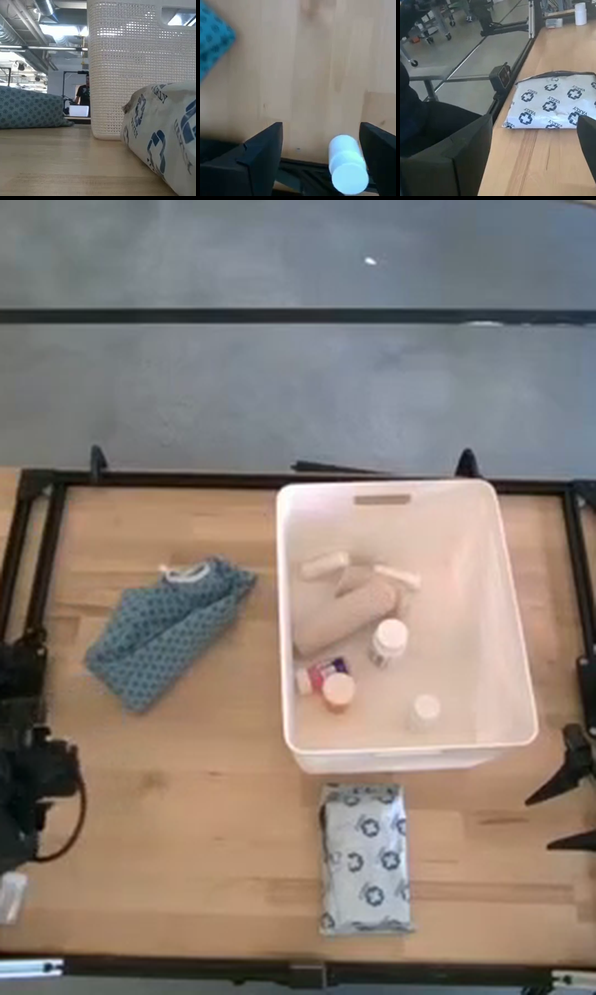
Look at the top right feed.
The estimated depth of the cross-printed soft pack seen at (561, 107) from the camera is 29.9 cm.
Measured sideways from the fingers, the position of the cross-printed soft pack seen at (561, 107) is 6.1 cm to the right.
